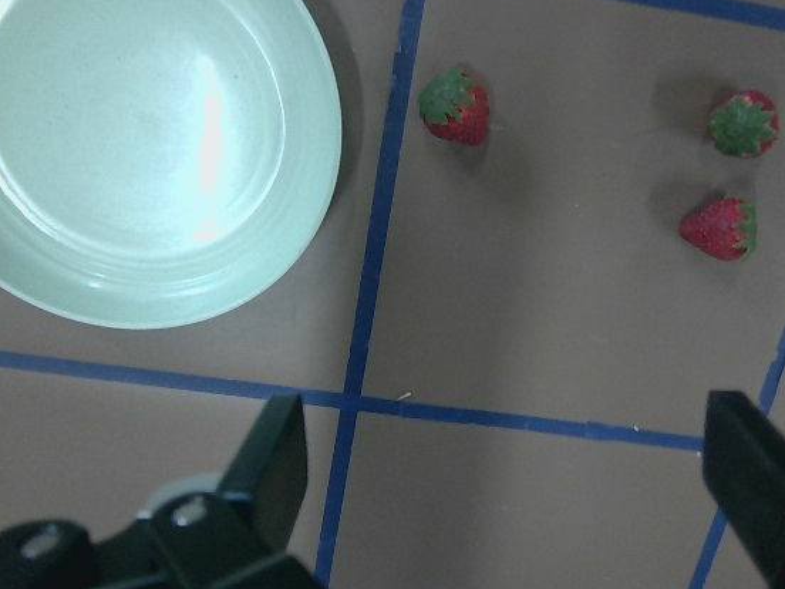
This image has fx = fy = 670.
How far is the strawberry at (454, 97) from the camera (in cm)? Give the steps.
Real size ~ 3.2 cm
Edges: (454, 69), (454, 140)
Apparent size = 140 - 69 = 71 px
Depth = focal length * real size / apparent size = 670 * 3.2 / 71 = 30.2 cm
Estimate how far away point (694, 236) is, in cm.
33.8
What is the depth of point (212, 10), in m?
0.296
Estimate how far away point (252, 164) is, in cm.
31.9
